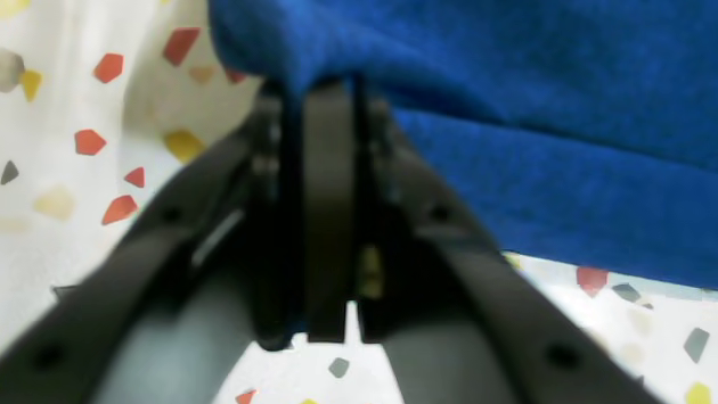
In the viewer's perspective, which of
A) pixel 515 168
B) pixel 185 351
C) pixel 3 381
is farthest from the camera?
pixel 515 168

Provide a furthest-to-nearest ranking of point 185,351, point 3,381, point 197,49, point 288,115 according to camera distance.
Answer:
point 197,49
point 288,115
point 185,351
point 3,381

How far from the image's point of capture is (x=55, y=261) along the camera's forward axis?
189mm

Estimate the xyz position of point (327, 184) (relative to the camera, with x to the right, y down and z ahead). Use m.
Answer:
(-0.005, -0.003, 0.098)

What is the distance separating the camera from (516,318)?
0.07 meters

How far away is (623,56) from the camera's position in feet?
0.63

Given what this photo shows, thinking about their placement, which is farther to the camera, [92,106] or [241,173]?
[92,106]

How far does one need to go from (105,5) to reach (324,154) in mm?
132

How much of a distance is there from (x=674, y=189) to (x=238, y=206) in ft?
0.52

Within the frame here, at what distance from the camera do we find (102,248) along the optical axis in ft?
0.63

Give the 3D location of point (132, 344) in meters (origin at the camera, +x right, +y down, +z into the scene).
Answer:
(-0.024, 0.015, 0.065)

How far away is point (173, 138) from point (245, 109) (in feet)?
0.08

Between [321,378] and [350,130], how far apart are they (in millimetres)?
123

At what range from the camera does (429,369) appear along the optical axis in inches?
3.40

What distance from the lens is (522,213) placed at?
180mm

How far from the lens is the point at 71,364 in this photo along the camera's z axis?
0.06m

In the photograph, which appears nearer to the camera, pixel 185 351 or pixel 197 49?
pixel 185 351

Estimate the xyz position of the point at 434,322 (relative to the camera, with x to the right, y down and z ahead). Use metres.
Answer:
(0.009, 0.015, 0.082)

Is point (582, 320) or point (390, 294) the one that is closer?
point (390, 294)

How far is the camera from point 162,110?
0.644 ft

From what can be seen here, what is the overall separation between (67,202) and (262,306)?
0.12m

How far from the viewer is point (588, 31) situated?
18.8 centimetres

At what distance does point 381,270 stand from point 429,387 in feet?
0.06
